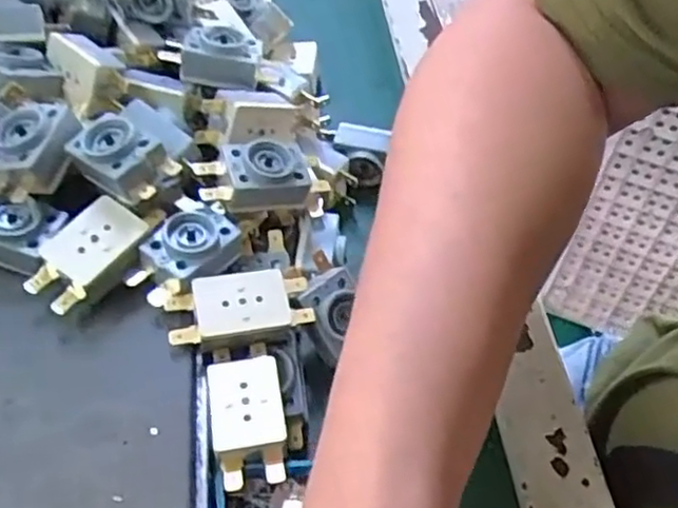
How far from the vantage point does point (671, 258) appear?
578 mm

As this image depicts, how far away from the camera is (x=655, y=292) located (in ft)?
2.005

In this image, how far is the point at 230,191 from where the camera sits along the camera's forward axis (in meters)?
0.321

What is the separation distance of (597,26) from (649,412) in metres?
0.193

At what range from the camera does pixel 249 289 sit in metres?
0.300

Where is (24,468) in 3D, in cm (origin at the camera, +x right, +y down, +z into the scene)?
(-11.4, 7.8, 26.4)

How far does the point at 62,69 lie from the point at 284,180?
0.393ft

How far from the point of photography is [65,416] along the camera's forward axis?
0.276m

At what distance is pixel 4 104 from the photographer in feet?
1.040

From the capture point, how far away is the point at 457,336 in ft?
0.620

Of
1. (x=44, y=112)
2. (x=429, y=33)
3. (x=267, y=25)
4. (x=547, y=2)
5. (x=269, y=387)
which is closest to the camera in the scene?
(x=547, y=2)

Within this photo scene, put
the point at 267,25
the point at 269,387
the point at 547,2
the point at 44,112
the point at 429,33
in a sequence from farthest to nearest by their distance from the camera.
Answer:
the point at 429,33 → the point at 267,25 → the point at 44,112 → the point at 269,387 → the point at 547,2

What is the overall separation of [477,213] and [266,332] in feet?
0.391

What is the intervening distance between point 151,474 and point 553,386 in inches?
7.08

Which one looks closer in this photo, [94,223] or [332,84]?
[94,223]

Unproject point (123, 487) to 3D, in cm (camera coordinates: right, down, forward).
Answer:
(-7.7, 8.4, 26.1)

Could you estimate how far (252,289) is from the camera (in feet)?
0.986

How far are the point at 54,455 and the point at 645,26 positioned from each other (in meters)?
0.260

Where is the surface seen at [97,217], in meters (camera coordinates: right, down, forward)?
(-0.101, -0.015, 0.304)

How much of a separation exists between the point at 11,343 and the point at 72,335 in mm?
24

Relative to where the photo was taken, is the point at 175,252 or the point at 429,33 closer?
the point at 175,252

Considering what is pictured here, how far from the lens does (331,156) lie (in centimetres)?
37.9

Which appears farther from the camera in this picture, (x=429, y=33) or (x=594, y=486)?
(x=429, y=33)
